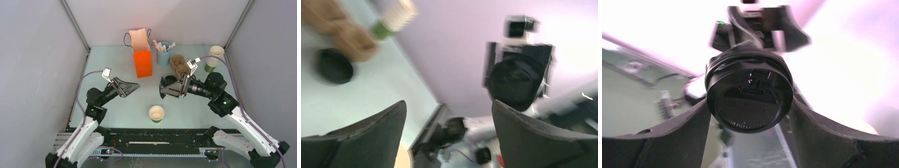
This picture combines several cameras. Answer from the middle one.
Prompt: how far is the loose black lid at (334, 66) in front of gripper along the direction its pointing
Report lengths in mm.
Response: approximately 192 mm

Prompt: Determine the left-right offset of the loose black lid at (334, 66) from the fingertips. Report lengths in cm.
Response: 28.8 cm to the left

